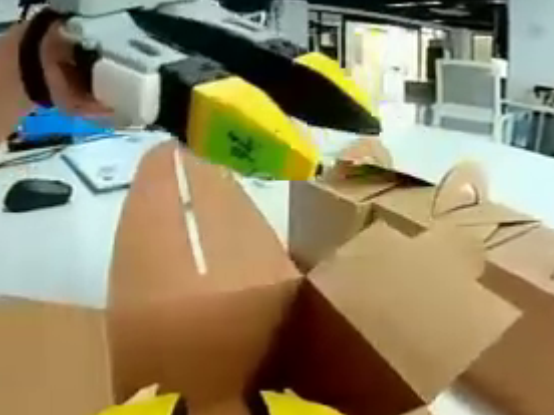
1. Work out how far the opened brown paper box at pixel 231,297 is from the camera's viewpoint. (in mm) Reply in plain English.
The range from the camera to the opened brown paper box at pixel 231,297 is 194 millimeters.
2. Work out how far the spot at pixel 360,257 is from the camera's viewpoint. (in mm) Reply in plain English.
The range from the camera to the spot at pixel 360,257 is 195 millimeters.
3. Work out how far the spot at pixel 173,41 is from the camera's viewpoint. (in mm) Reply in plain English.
The range from the camera to the spot at pixel 173,41 is 207 millimeters.
